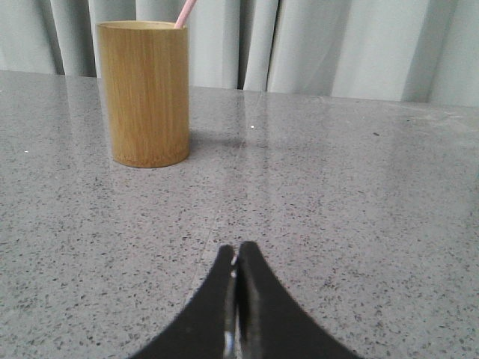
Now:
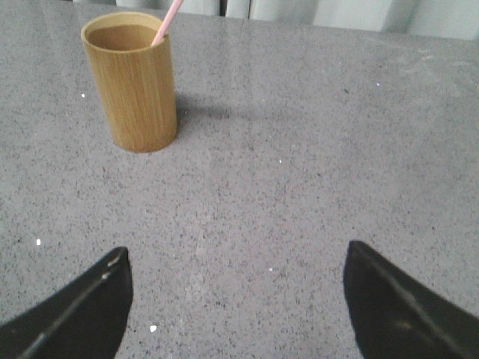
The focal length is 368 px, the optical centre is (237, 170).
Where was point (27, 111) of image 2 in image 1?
[24, 136]
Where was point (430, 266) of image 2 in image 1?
out of view
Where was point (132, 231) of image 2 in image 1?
[118, 232]
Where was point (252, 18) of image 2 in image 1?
[269, 91]
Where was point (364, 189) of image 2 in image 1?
[421, 206]
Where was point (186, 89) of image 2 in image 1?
[201, 128]
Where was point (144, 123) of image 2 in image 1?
[151, 123]
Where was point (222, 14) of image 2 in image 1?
[240, 88]
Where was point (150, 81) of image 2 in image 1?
[162, 67]
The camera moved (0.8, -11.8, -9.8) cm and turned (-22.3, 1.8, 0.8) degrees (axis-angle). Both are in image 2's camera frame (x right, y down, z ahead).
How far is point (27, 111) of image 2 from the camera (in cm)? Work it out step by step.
Same point in image 1: (24, 136)
Lens distortion: small
Corrected for the turn = (24, 136) rotated by (22.3, -1.8, -0.8) degrees = (-21, -21)
Parallax in y = -21 - 111 = -132 px
Pixels from centre = -21 - 170 = -191 px
Depth = (focal length × move down - pixels from centre × move ahead) / parallax = (368 × (-11.8) - (-191) × (-9.8)) / (-132) = (-4342.4 - 1871.8) / (-132) = -6214.2 / (-132) = 47.1 cm
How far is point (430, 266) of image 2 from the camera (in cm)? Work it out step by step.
Same point in image 1: out of view, so can't triangulate
Estimated depth ≈ 35.1 cm
